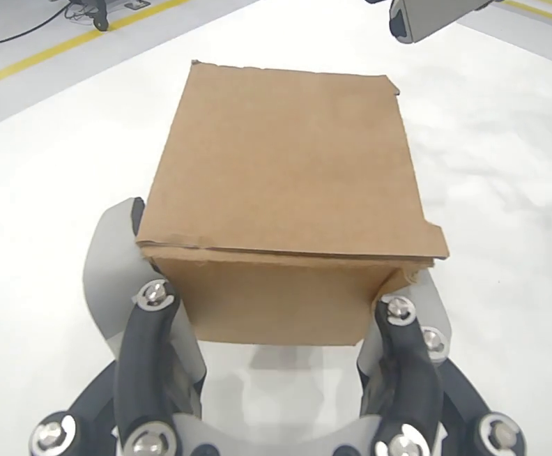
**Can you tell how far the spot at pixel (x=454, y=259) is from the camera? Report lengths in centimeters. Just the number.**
23.1

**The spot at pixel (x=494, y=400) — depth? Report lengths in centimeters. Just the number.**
17.8

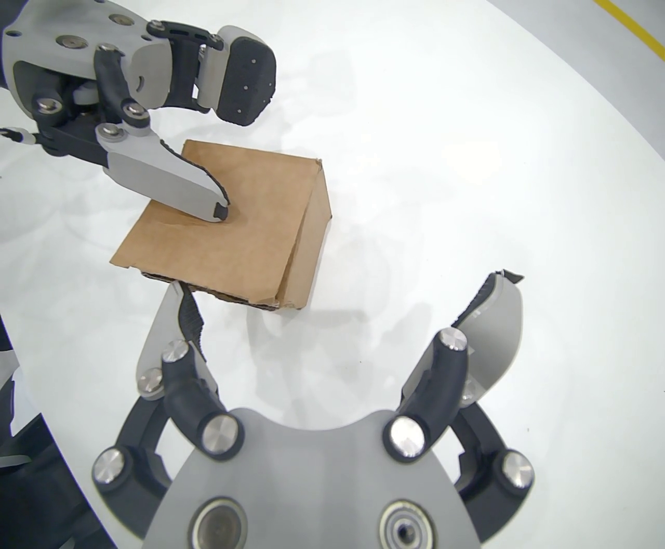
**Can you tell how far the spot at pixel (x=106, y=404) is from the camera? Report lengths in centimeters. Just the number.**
20.8

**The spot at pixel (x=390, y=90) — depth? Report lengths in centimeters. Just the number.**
22.3

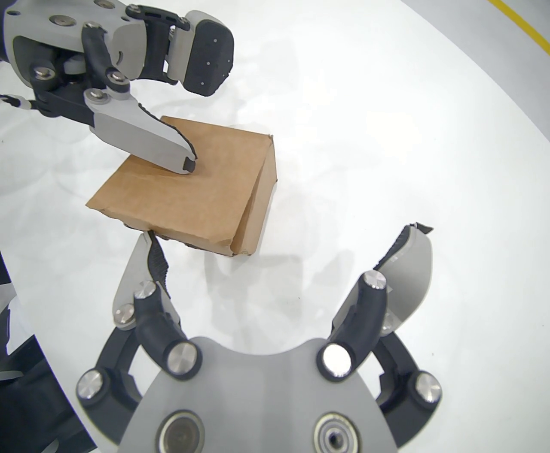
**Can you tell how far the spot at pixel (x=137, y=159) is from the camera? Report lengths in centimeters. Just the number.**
12.8

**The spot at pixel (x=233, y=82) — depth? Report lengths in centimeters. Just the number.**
22.9

